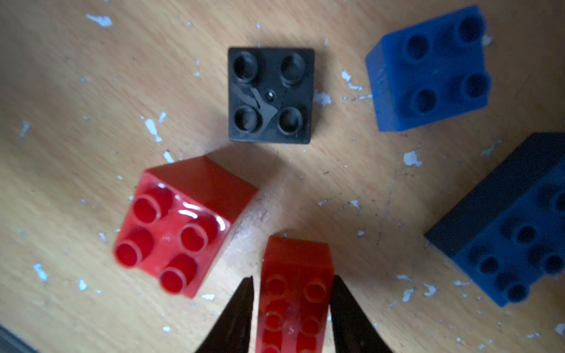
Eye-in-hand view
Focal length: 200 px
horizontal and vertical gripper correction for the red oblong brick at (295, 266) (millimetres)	right by 3, up by 21
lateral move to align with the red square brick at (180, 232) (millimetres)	left by 31
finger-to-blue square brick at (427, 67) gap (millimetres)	101
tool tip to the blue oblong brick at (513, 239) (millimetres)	91
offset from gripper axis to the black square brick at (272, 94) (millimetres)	left by 6, up by 80
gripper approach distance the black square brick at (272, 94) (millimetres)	13
